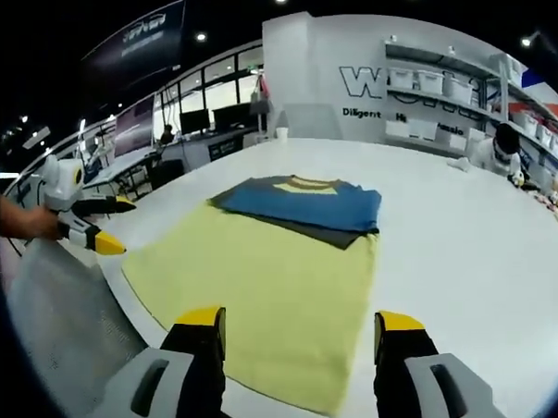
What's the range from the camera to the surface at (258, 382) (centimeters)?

11 centimeters

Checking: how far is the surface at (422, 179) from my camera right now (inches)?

18 inches

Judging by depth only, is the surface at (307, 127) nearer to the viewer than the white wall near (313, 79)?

Yes

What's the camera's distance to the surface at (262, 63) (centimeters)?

295 centimeters

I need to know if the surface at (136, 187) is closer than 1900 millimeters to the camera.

No

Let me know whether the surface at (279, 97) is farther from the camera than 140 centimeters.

Yes

